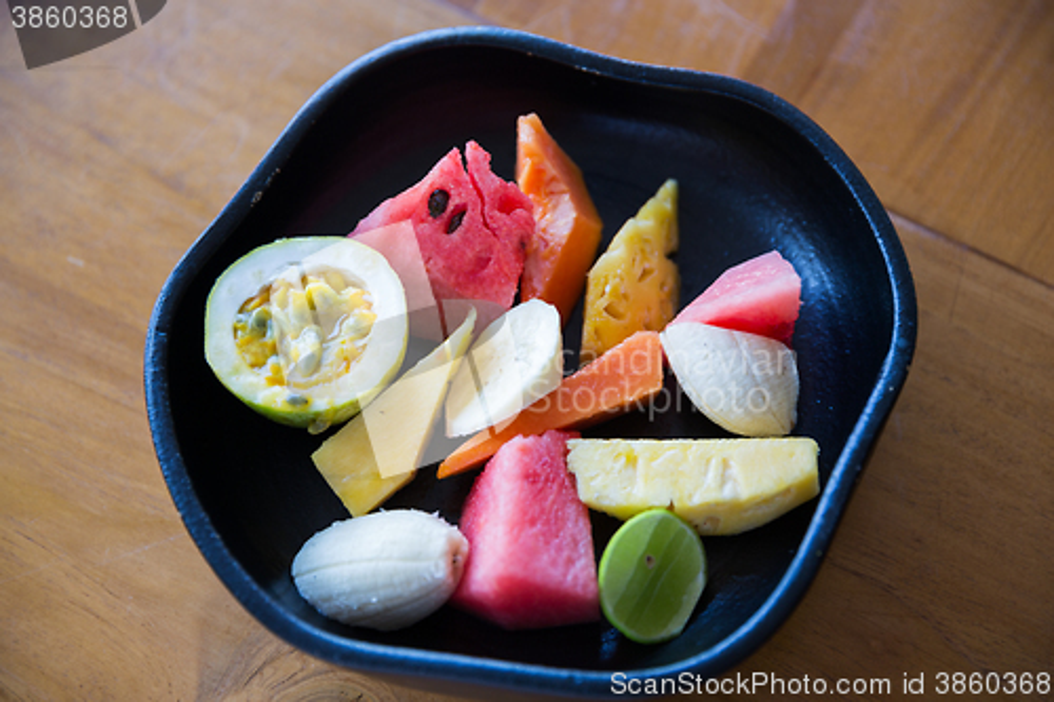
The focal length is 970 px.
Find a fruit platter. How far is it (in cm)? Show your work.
Position in the image: (532, 369)
Endpoints: (159, 439), (911, 294)
Span in pixels = sqrt((911 - 159)**2 + (439 - 294)**2) = 766 px
Physical span ~ 26.1 cm
Depth = focal length * physical span / span in pixels = 970 * 26.1 / 766 = 33.1 cm
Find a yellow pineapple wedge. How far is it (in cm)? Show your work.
Position in the image: (696, 477)
Endpoints: (568, 469), (818, 481)
Span in pixels = sqrt((818 - 568)**2 + (481 - 469)**2) = 250 px
Physical span ~ 8.1 cm
Depth = focal length * physical span / span in pixels = 970 * 8.1 / 250 = 31.4 cm
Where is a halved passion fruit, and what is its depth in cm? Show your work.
Position in the image: (306, 329)
Endpoints: (205, 353), (405, 306)
Span in pixels = sqrt((405 - 205)**2 + (353 - 306)**2) = 205 px
Physical span ~ 6.8 cm
Depth = focal length * physical span / span in pixels = 970 * 6.8 / 205 = 32.2 cm
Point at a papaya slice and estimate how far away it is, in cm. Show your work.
Position in the image: (576, 399)
Endpoints: (439, 473), (660, 355)
Span in pixels = sqrt((660 - 439)**2 + (473 - 355)**2) = 251 px
Physical span ~ 8.6 cm
Depth = focal length * physical span / span in pixels = 970 * 8.6 / 251 = 33.2 cm
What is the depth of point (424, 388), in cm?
32.7
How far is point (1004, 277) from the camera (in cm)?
37.0
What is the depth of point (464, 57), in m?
0.365
